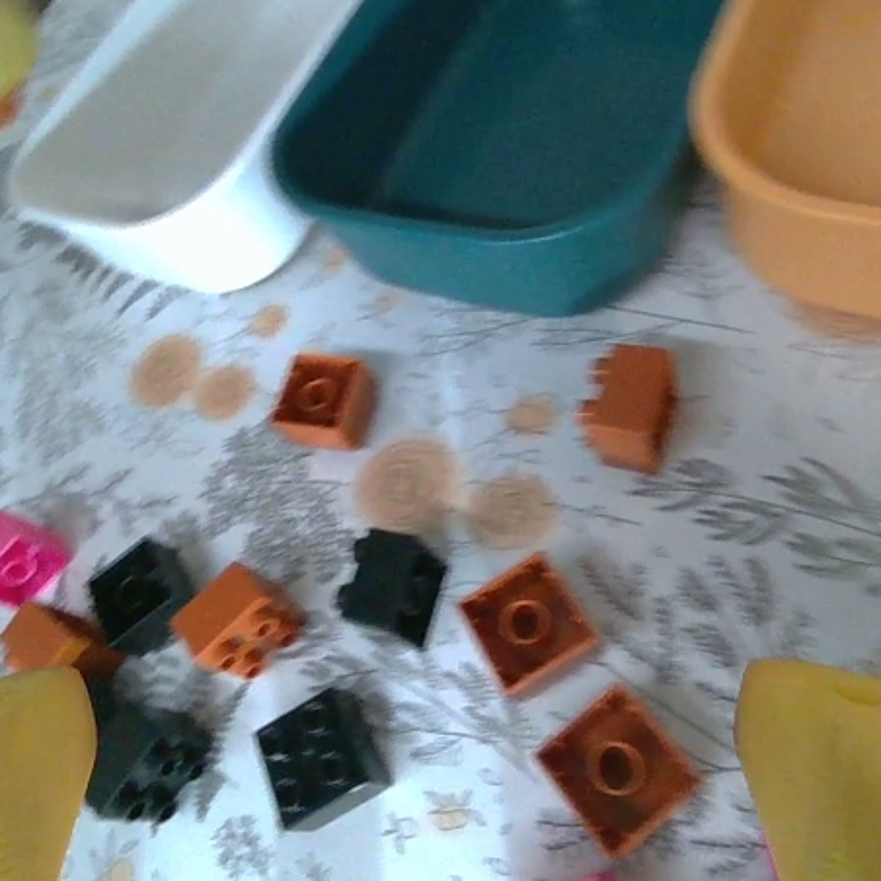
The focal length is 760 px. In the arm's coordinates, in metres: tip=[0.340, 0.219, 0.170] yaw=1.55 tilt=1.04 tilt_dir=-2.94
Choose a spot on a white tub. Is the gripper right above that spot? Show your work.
White tub: at (147, 160)
Where the gripper would land: (595, 795)
Error right in the picture: about -0.205 m
Error up in the picture: about 0.338 m
Picture right, in the arm's axes = (cos(yaw), sin(yaw)) = (cos(1.55), sin(1.55)) = (0.021, 1.000)
Picture up, in the arm's axes = (-sin(yaw), cos(yaw)) = (-1.000, 0.021)
Move = error right * picture right + error up * picture up = -0.205 * (0.021, 1.000) + 0.338 * (-1.000, 0.021) = (-0.342, -0.198) m
Target = tip + move = (0.340, 0.219) + (-0.342, -0.198) = (-0.002, 0.021) m
Distance to move = sqrt((-0.342)^2 + (-0.198)^2) = 0.395 m
Lined up (within 0.02 m)? 0.395 >= 0.02, so no
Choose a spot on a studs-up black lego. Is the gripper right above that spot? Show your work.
Studs-up black lego: at (318, 753)
Where the gripper would land: (595, 795)
Error right in the picture: about -0.081 m
Error up in the picture: about 0.016 m
Picture right, in the arm's axes = (cos(yaw), sin(yaw)) = (cos(1.55), sin(1.55)) = (0.021, 1.000)
Picture up, in the arm's axes = (-sin(yaw), cos(yaw)) = (-1.000, 0.021)
Move = error right * picture right + error up * picture up = -0.081 * (0.021, 1.000) + 0.016 * (-1.000, 0.021) = (-0.018, -0.081) m
Target = tip + move = (0.340, 0.219) + (-0.018, -0.081) = (0.322, 0.138) m
Distance to move = sqrt((-0.018)^2 + (-0.081)^2) = 0.083 m
Lined up (within 0.02 m)? 0.083 >= 0.02, so no
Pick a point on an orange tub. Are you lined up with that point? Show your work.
Orange tub: at (856, 102)
Where the gripper would land: (595, 795)
Error right in the picture: about 0.132 m
Error up in the picture: about 0.229 m
Picture right, in the arm's axes = (cos(yaw), sin(yaw)) = (cos(1.55), sin(1.55)) = (0.021, 1.000)
Picture up, in the arm's axes = (-sin(yaw), cos(yaw)) = (-1.000, 0.021)
Move = error right * picture right + error up * picture up = 0.132 * (0.021, 1.000) + 0.229 * (-1.000, 0.021) = (-0.226, 0.137) m
Target = tip + move = (0.340, 0.219) + (-0.226, 0.137) = (0.114, 0.356) m
Distance to move = sqrt((-0.226)^2 + 0.137^2) = 0.264 m
Lined up (within 0.02 m)? 0.264 >= 0.02, so no
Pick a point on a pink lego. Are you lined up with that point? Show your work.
Pink lego: at (12, 558)
Where the gripper would land: (595, 795)
Error right in the picture: about -0.225 m
Error up in the picture: about 0.099 m
Picture right, in the arm's axes = (cos(yaw), sin(yaw)) = (cos(1.55), sin(1.55)) = (0.021, 1.000)
Picture up, in the arm's axes = (-sin(yaw), cos(yaw)) = (-1.000, 0.021)
Move = error right * picture right + error up * picture up = -0.225 * (0.021, 1.000) + 0.099 * (-1.000, 0.021) = (-0.104, -0.223) m
Target = tip + move = (0.340, 0.219) + (-0.104, -0.223) = (0.236, -0.004) m
Distance to move = sqrt((-0.104)^2 + (-0.223)^2) = 0.246 m
Lined up (within 0.02 m)? 0.246 >= 0.02, so no
